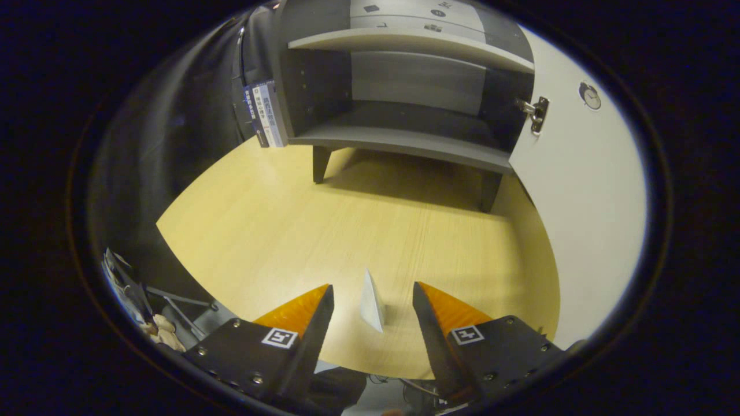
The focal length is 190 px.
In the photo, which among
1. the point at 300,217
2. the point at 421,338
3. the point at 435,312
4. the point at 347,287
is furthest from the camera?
the point at 300,217

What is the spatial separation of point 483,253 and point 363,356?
0.232m

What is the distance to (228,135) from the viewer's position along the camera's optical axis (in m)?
0.580

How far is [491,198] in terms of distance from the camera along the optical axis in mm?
276

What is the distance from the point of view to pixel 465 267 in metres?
0.234

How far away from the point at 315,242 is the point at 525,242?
0.350 m

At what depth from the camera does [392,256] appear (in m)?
0.254

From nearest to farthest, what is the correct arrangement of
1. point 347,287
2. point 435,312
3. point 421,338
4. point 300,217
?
point 435,312 < point 421,338 < point 347,287 < point 300,217

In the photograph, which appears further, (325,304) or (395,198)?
(395,198)

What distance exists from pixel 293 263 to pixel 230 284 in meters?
0.135

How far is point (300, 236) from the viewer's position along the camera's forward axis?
0.281 metres

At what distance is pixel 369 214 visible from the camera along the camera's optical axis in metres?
0.301

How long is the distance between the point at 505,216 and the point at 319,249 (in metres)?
0.323

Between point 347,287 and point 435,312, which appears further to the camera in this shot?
point 347,287

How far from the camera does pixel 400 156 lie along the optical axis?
1.311ft

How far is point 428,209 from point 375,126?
17.5cm

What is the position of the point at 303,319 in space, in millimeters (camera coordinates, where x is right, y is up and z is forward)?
(-41, -68, 88)

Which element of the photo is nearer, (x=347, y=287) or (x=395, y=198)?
(x=347, y=287)

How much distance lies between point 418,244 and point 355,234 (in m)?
0.094

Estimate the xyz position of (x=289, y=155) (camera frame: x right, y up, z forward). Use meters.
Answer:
(-0.219, 0.178, 0.434)

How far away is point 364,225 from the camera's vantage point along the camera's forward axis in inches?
11.37

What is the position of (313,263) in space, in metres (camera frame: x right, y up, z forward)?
(-0.087, -0.077, 0.252)

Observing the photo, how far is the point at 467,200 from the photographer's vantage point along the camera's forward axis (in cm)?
31.2
